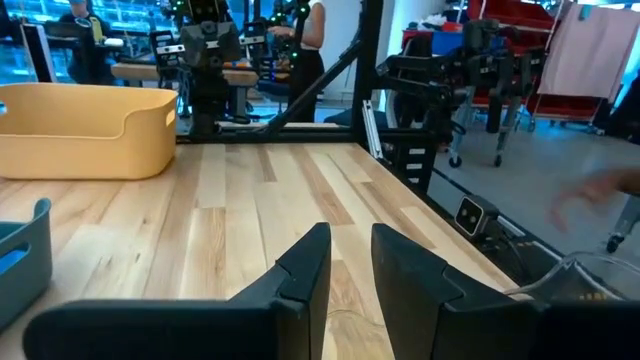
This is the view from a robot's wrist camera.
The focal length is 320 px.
Estimate depth: the surface at column 100, row 263. In m, please. Answer in JSON.
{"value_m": 0.300}
Quick one: depth of the surface at column 73, row 109 in m? Answer in JSON.
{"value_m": 0.468}
How much distance separates the camera from the surface at column 391, row 211 in m? Answer in JSON.
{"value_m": 0.424}
How far is the surface at column 392, row 334 from me, looking through this camera in m? Answer in JSON.
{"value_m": 0.083}
Find the depth of the surface at column 466, row 225. In m, please. Answer in JSON.
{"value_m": 0.427}
Has the surface at column 75, row 144 got more than 0.66 meters of space between it and the camera? Answer in JSON.
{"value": false}
how far apart the surface at column 466, row 225 and the surface at column 392, row 334
In m, please. Answer in JSON.
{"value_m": 0.385}
